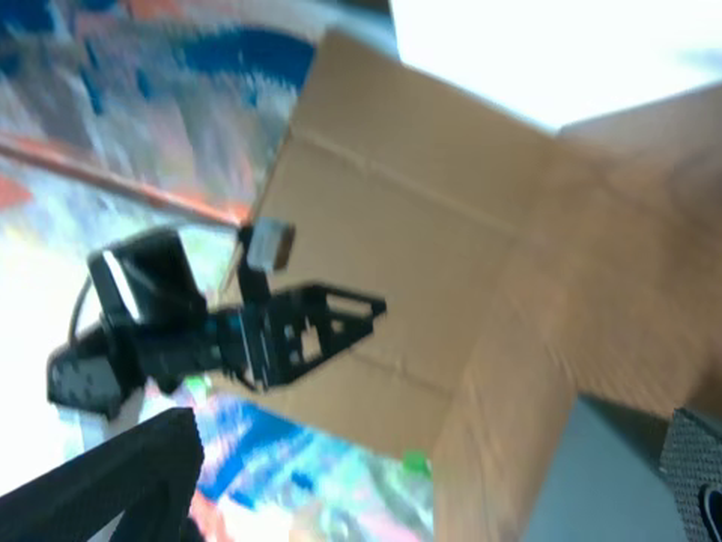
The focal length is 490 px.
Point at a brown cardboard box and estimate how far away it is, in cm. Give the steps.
Pixel: (405, 256)
Edge pixels: (259, 203), (489, 293)
Apparent size = √((489 − 259)² + (293 − 203)²) = 247 px
Physical size ≈ 52.0 cm
Depth = focal length × physical size ÷ apparent size = 490 × 52.0 ÷ 247 = 103.2 cm
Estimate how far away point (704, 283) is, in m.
0.39
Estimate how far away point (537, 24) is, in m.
0.50
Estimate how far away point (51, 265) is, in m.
1.07
